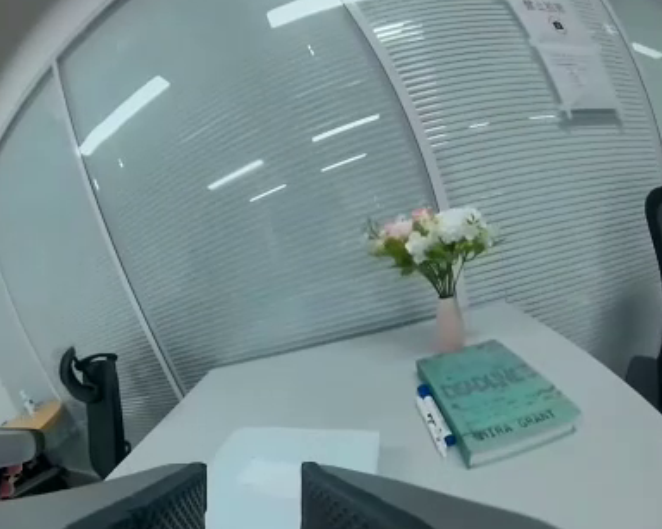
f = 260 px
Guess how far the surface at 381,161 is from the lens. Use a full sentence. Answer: The camera is separated from the surface at 381,161 by 81.1 cm.
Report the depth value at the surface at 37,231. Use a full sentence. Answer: Looking through the camera, the surface at 37,231 is about 83.9 cm away.
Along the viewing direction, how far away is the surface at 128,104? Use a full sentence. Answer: The surface at 128,104 has a depth from the camera of 78.8 cm.
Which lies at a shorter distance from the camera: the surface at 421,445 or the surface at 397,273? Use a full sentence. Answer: The surface at 421,445 and the surface at 397,273 differ in depth, and the closer of them is the surface at 421,445.
